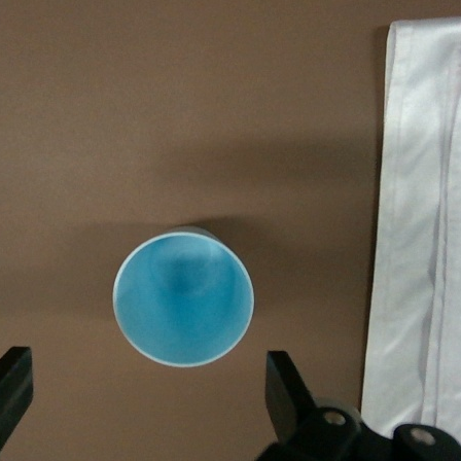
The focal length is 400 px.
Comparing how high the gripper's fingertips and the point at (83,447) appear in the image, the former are higher.
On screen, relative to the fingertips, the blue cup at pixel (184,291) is higher.
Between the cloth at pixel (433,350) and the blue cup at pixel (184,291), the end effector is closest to the blue cup.
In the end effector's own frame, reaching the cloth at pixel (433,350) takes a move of 7.9 inches right, 1.8 inches down and 4.9 inches forward.
